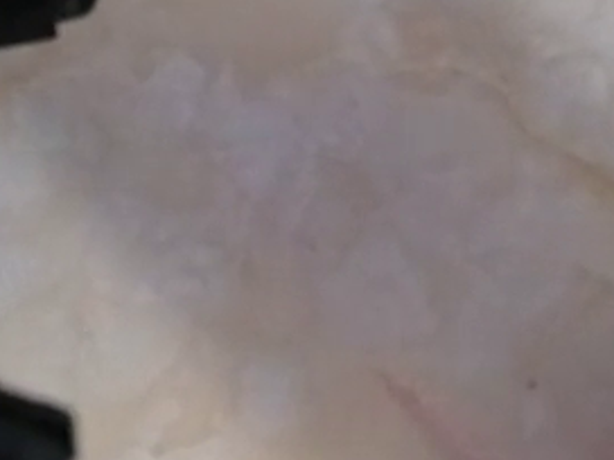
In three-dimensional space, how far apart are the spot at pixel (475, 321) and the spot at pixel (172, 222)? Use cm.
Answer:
7.2 centimetres
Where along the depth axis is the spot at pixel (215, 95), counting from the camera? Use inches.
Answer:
10.7 inches
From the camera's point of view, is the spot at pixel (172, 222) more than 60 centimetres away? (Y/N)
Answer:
N
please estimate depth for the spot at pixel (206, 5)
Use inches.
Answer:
11.2 inches
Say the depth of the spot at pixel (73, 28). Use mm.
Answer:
289 millimetres
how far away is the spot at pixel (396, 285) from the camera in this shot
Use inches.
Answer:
9.6 inches
